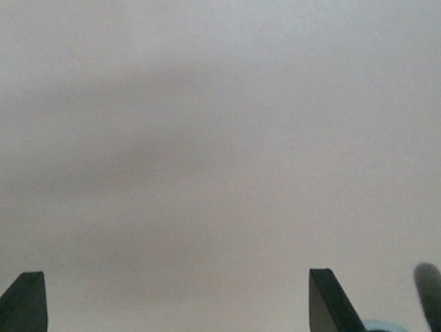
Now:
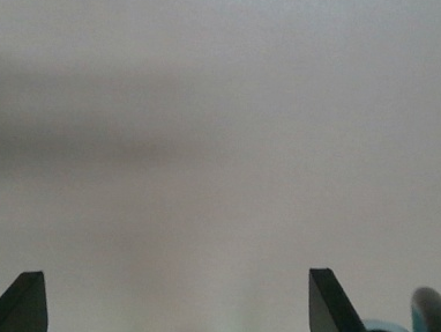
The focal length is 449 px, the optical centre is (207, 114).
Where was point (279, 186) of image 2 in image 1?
[329, 242]
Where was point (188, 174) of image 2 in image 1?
[235, 248]
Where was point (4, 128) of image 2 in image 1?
[44, 239]
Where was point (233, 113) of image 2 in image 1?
[268, 180]
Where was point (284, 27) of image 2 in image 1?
[301, 86]
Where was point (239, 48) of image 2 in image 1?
[260, 115]
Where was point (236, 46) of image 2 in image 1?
[256, 115]
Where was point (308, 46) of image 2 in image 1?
[329, 99]
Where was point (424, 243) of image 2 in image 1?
out of view
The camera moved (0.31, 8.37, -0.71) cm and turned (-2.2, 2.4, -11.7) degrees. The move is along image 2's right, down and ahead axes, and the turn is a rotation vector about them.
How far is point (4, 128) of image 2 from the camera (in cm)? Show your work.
Match in image 1: (44, 239)
Lens distortion: small
With the camera's turn undone = (44, 239) rotated by (2.2, -2.4, 11.7) degrees = (3, 185)
Shift in y = 185 - 128 = 57 px
Pixels from centre = 185 - 114 = 71 px
Depth = (focal length * move down - pixels from centre * move ahead) / shift = (449 * 8.37 - 71 * (-0.71)) / 57 = (3758.13 - (-50.41)) / 57 = 3808.54 / 57 = 66.8 cm
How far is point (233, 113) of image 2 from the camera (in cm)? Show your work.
Match in image 1: (268, 180)
Lens distortion: small
With the camera's turn undone = (268, 180) rotated by (2.2, -2.4, 11.7) degrees = (236, 171)
Shift in y = 171 - 113 = 58 px
Pixels from centre = 171 - 114 = 57 px
Depth = (focal length * move down - pixels from centre * move ahead) / shift = (449 * 8.37 - 57 * (-0.71)) / 58 = (3758.13 - (-40.47)) / 58 = 3798.6 / 58 = 65.5 cm
